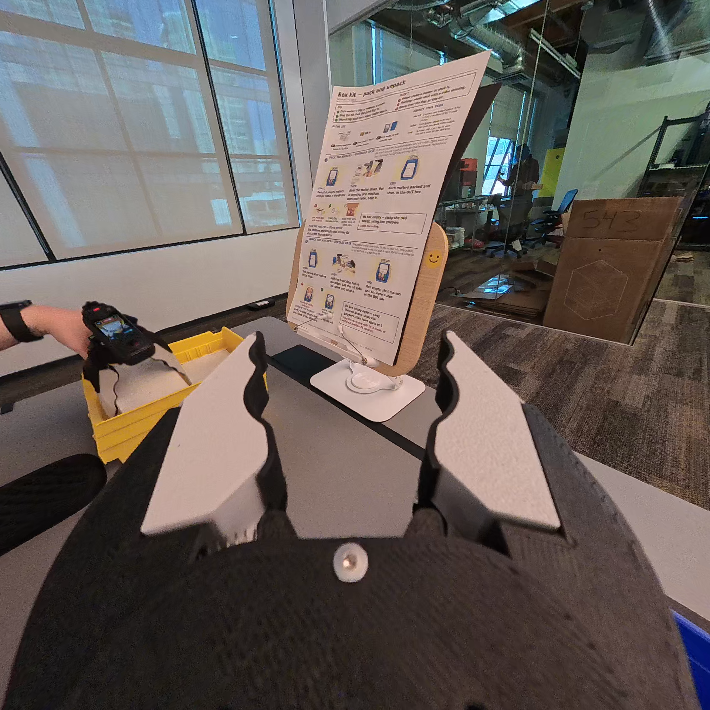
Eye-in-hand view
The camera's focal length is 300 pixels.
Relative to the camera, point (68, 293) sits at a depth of 89.5 in.
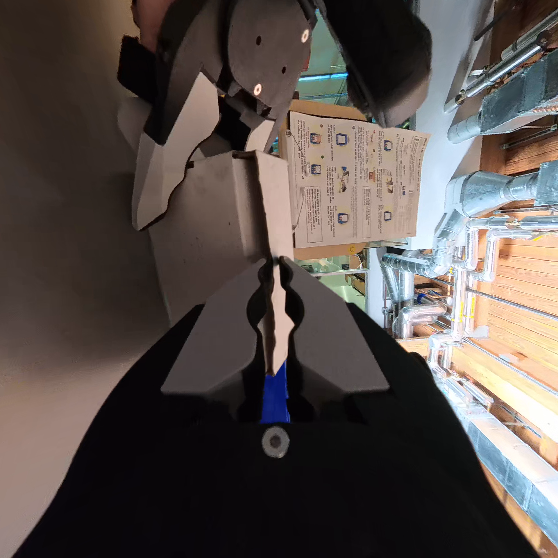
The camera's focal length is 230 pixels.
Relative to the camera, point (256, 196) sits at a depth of 5.5 in.
